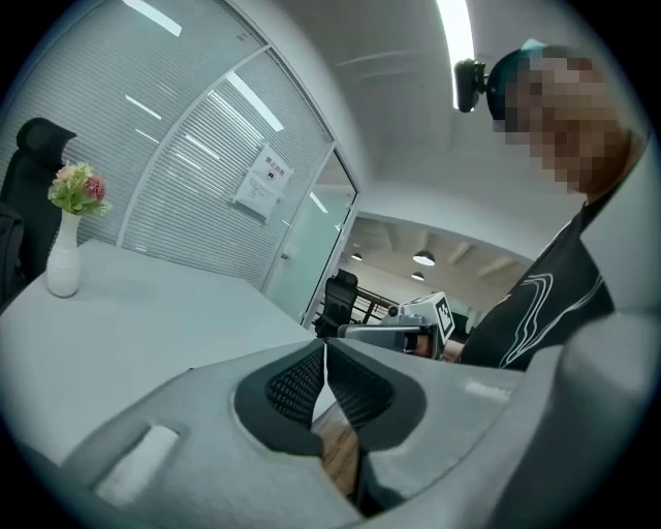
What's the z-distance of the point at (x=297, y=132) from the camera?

112 centimetres

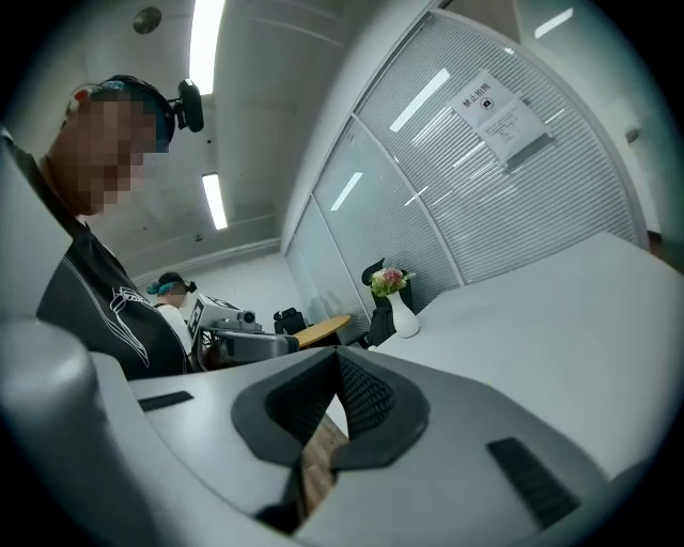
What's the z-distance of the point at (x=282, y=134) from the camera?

221 centimetres

